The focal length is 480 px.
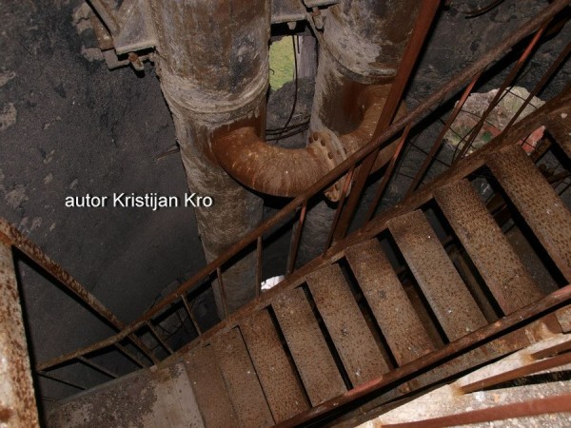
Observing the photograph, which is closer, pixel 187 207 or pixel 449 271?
pixel 449 271

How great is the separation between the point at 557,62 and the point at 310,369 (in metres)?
3.10

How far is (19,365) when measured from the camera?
185cm

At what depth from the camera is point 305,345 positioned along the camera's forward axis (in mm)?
4270

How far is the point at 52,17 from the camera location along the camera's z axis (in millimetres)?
3100

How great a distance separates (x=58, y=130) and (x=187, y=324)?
15.7 feet

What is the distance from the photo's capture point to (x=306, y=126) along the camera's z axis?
5555 millimetres

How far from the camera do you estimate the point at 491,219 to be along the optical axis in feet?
12.2

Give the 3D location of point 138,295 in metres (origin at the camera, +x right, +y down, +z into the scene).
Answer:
(-1.86, 1.03, 6.12)

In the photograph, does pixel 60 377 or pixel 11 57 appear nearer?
pixel 11 57

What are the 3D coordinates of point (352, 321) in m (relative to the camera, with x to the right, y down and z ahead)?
(0.56, 0.90, 4.06)

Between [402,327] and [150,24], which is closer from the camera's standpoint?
[150,24]

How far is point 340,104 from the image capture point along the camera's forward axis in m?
4.25

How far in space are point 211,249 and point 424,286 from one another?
228cm

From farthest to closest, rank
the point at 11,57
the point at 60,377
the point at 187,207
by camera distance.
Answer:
the point at 187,207 → the point at 60,377 → the point at 11,57

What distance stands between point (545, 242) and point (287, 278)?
2.11m

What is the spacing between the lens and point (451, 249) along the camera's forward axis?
21.8 ft

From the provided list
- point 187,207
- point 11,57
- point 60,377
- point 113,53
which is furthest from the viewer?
point 187,207

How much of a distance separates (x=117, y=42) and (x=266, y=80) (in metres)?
1.02

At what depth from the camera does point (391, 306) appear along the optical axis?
3.87 meters

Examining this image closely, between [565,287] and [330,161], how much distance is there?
166 centimetres

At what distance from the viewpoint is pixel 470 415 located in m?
2.33

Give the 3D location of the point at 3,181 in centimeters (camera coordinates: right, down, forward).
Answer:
(-196, -23, 337)
